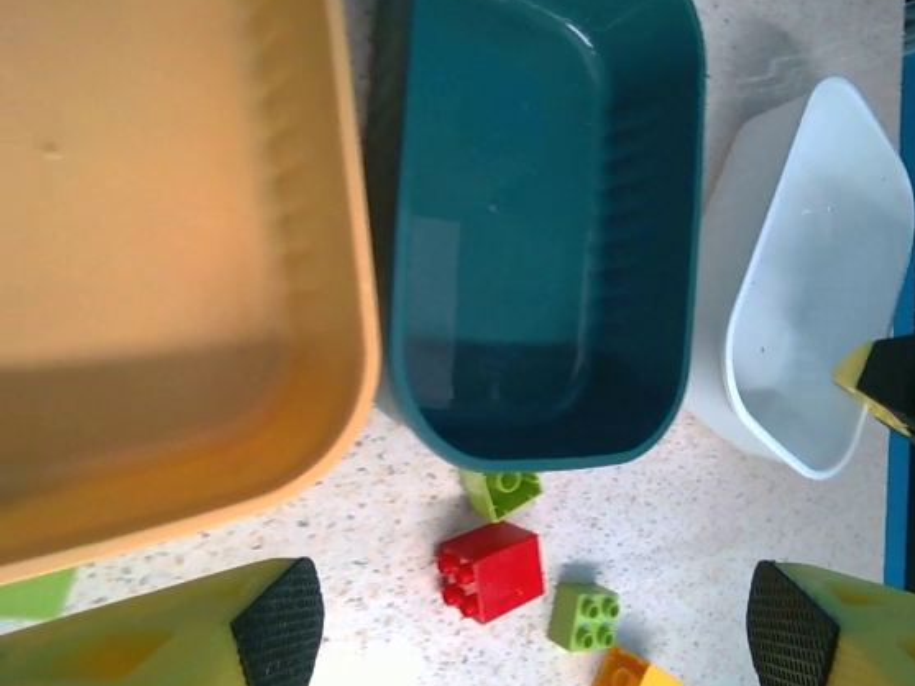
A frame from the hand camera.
For a narrow frame that holds only half the photo, left or right, which half should go in so the part of the orange-yellow container at pixel [191, 343] is excluded? -> right
If the orange-yellow container at pixel [191, 343] were dragged vertically to the bottom of the photo, would the bottom-right quarter contain it? -> no
